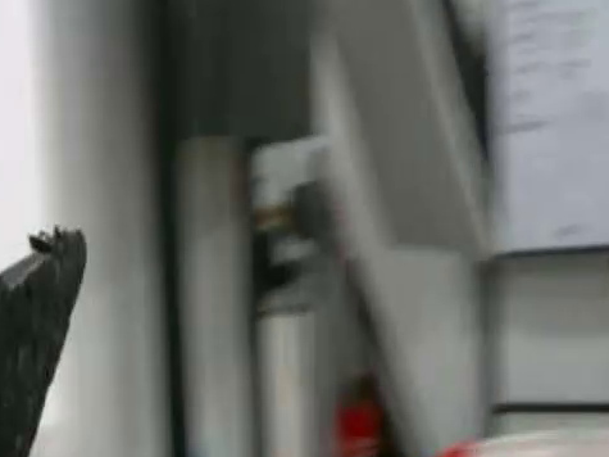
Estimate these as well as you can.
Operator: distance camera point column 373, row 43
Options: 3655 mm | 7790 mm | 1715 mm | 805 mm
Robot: 1715 mm
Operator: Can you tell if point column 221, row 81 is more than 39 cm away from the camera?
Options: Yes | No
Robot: Yes
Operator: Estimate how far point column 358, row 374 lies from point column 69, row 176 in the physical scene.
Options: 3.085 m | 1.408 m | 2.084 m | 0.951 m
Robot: 2.084 m
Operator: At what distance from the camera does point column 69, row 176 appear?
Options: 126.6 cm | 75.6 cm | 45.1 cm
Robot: 75.6 cm
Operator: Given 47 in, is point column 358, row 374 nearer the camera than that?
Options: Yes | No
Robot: No
